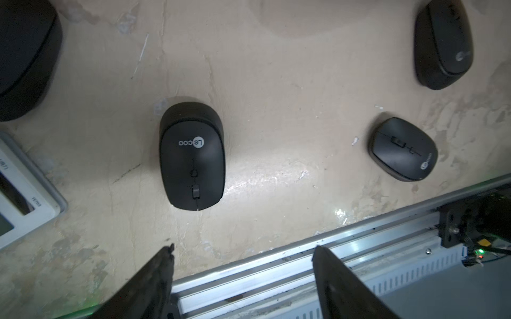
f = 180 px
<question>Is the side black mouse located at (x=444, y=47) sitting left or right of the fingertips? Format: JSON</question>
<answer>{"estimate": "right"}</answer>
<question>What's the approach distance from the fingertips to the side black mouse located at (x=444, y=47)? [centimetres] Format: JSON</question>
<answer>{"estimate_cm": 16.6}</answer>
